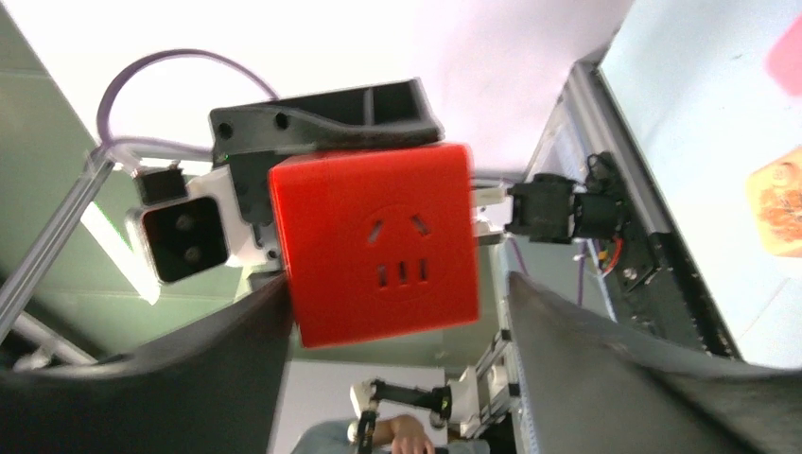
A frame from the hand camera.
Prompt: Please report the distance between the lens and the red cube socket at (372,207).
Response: 11.5 cm

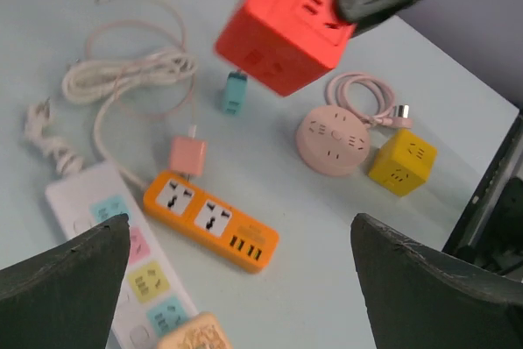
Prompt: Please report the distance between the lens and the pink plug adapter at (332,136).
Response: 51.9 cm

